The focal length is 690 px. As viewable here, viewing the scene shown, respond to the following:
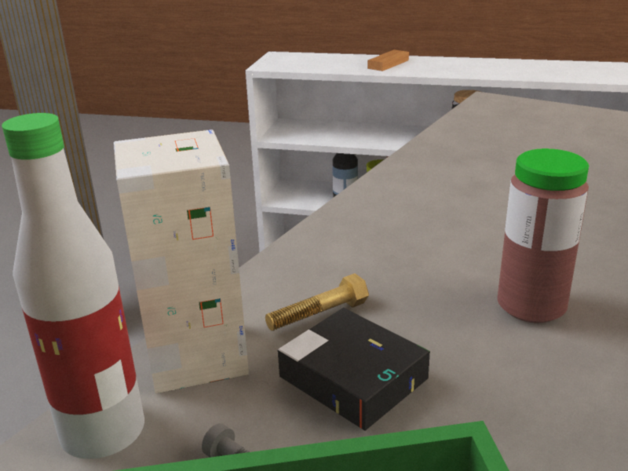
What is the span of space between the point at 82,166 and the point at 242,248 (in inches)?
33.19

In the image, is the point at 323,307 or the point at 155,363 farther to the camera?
the point at 323,307

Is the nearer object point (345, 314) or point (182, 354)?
point (182, 354)

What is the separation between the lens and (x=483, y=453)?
36.8 centimetres

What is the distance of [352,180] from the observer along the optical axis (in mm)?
1679

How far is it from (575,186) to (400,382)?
0.20 metres

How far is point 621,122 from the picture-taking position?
1028 mm

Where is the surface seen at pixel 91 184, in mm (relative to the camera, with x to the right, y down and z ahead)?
(-603, -139, 1868)

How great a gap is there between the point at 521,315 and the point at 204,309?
10.68 inches

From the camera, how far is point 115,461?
470 millimetres

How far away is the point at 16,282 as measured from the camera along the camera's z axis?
417 millimetres

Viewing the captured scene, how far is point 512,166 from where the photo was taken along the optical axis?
35.31 inches

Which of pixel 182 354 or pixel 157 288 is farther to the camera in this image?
pixel 182 354

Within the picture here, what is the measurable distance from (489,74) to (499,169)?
0.63 m

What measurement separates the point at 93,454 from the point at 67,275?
14.1 centimetres

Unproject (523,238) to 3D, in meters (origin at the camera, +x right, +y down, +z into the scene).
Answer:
(0.170, 0.002, 0.558)

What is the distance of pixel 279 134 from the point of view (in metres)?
1.65

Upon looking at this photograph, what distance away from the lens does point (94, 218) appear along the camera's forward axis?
190.6cm

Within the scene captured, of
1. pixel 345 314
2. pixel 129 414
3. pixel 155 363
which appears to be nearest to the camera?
pixel 129 414

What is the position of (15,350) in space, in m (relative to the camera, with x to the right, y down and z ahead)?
(-0.891, 0.343, 2.056)

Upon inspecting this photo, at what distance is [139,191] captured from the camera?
0.45 meters

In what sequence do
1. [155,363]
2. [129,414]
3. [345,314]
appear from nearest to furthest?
[129,414]
[155,363]
[345,314]

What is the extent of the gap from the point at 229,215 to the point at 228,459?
172mm
